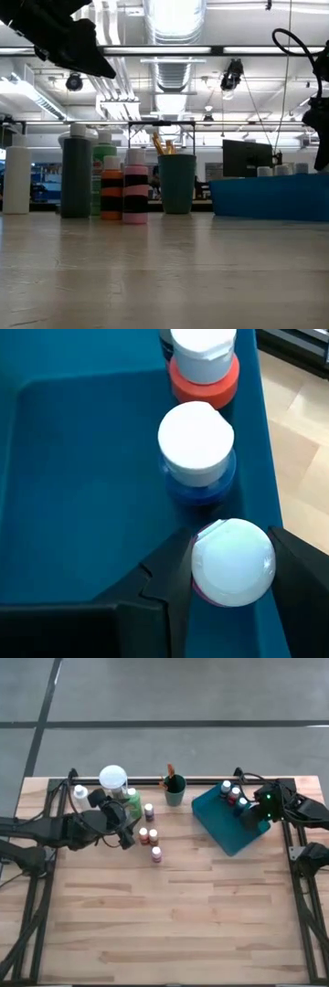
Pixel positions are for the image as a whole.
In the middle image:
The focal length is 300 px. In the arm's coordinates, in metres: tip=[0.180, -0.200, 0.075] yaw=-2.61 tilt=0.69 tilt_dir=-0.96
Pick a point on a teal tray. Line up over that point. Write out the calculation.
Teal tray: pixel (53, 493)
Spot straight below the gripper: (236, 541)
Gap right in the picture: about -0.124 m
Gap up in the picture: about 0.047 m
Picture right, in the arm's axes = (cos(yaw), sin(yaw)) = (cos(-2.61), sin(-2.61)) = (-0.862, -0.507)
Picture up, in the arm's axes = (-sin(yaw), cos(yaw)) = (0.507, -0.862)
Move = gap right * picture right + gap up * picture up = -0.124 * (-0.862, -0.507) + 0.047 * (0.507, -0.862) = (0.131, 0.022) m
New position = tip + move = (0.180, -0.200) + (0.131, 0.022) = (0.311, -0.178) m
Distance to move = sqrt(0.131^2 + 0.022^2) = 0.133 m
Lined up already (within 0.02 m)? 0.133 >= 0.02, so no
